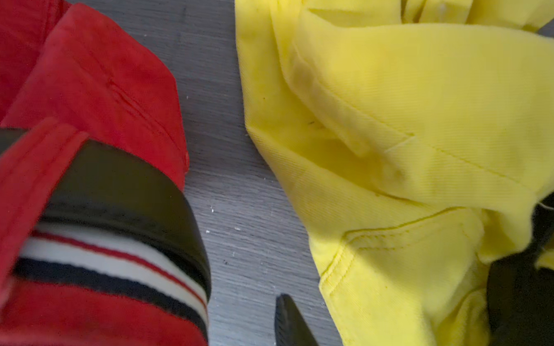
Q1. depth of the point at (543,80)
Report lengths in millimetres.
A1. 126mm

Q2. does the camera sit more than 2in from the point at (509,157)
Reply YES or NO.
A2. YES

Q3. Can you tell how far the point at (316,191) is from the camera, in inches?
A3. 6.5in

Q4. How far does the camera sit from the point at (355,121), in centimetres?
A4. 14.2cm

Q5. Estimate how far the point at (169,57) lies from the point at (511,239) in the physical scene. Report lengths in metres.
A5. 0.238m

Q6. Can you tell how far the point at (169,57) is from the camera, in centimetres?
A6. 20.5cm

